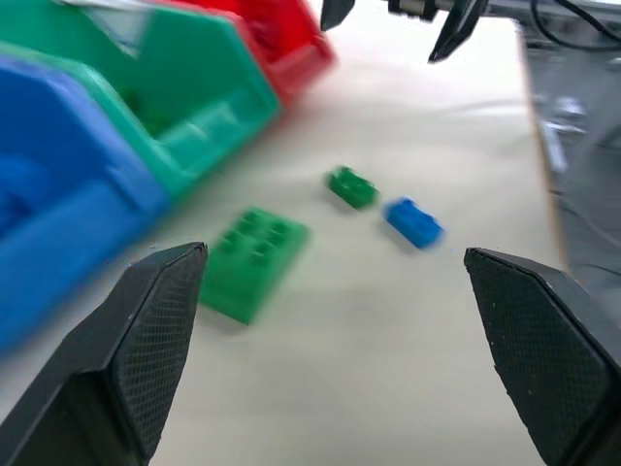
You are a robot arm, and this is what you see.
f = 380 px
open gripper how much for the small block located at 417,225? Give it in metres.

0.017 metres

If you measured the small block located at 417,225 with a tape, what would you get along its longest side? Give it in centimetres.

3.3 centimetres

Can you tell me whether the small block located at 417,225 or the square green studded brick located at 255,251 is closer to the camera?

the square green studded brick

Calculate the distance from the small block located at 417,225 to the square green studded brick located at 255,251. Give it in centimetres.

9.3 centimetres

